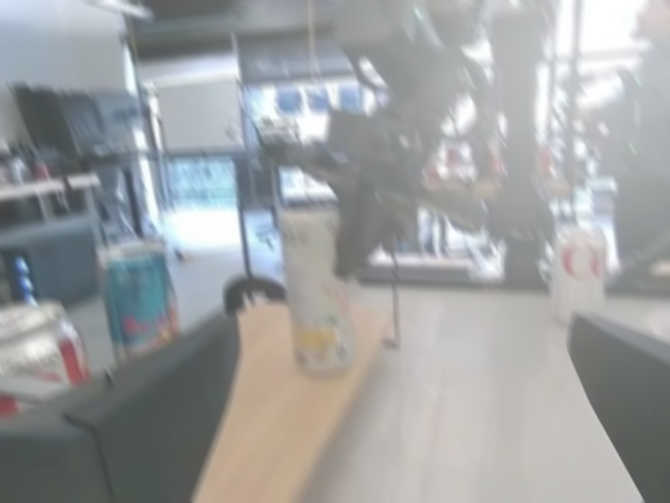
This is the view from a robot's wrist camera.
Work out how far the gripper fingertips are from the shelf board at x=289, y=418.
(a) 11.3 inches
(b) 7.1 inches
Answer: a
